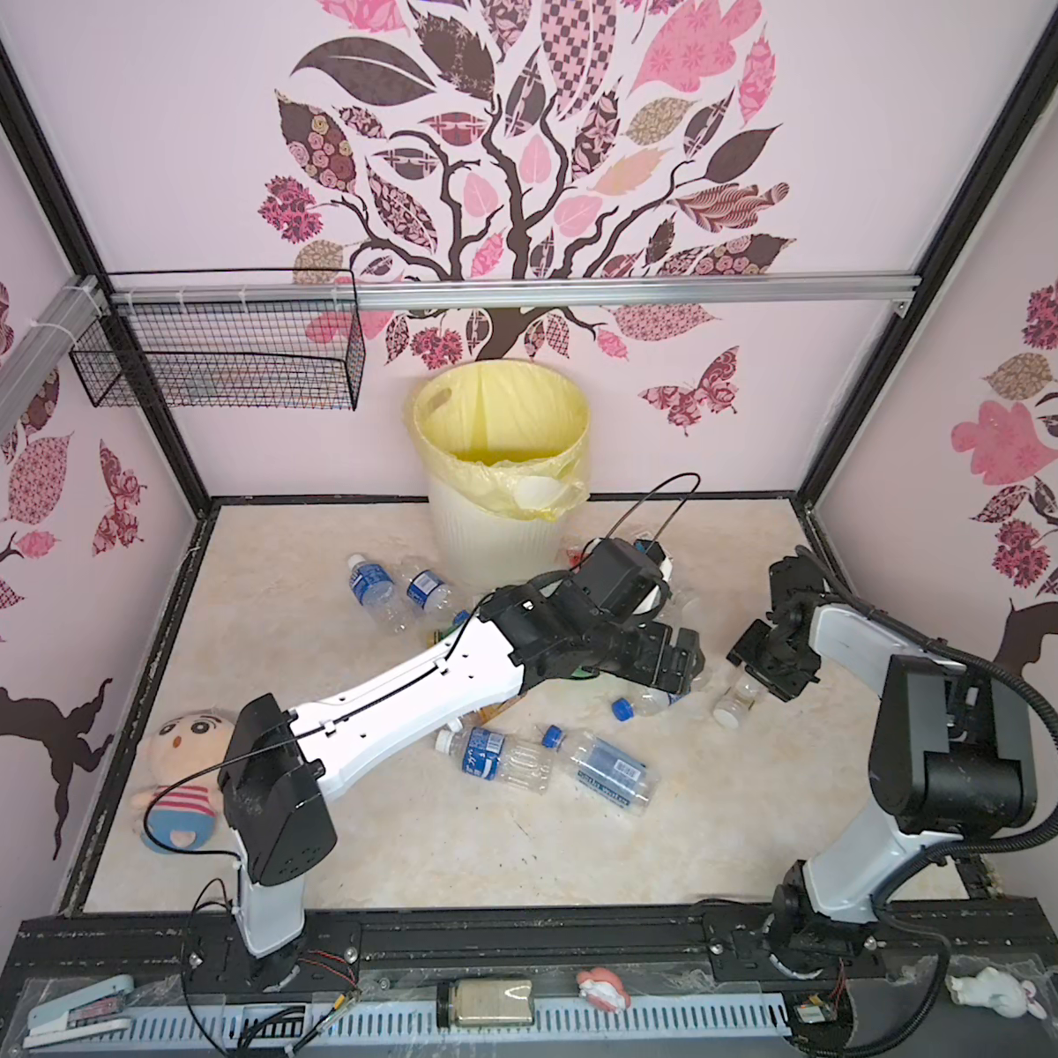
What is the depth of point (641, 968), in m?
0.746
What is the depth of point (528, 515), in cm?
91.8
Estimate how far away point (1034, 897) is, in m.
0.795
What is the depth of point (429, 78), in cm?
75.3
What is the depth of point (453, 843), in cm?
83.1
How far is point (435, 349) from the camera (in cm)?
104.6
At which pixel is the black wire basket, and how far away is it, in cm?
(171, 338), 96.0 cm
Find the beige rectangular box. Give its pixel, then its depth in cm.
(473, 999), 69.0 cm
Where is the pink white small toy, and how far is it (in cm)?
(602, 989), 68.4 cm
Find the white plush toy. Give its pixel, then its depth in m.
(992, 990), 0.703 m
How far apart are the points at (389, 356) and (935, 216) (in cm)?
81.3
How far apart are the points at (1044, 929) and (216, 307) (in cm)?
134.9
